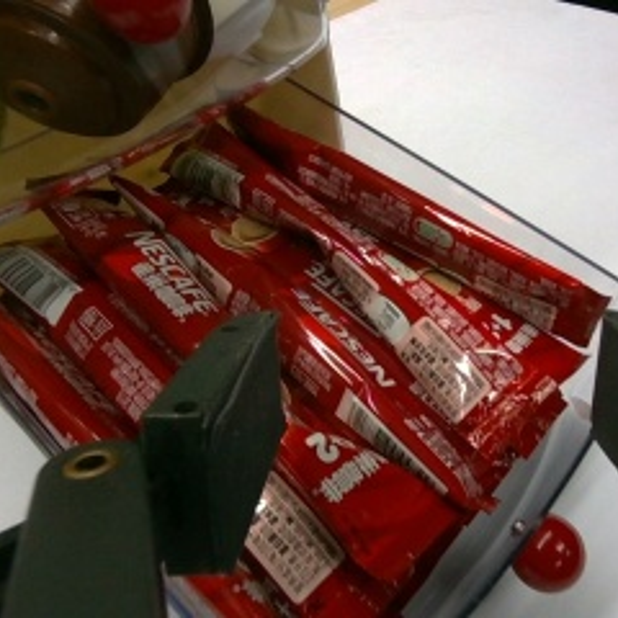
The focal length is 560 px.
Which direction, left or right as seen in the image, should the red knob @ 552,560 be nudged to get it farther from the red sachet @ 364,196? right
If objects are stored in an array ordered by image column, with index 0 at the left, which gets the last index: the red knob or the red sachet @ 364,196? the red knob
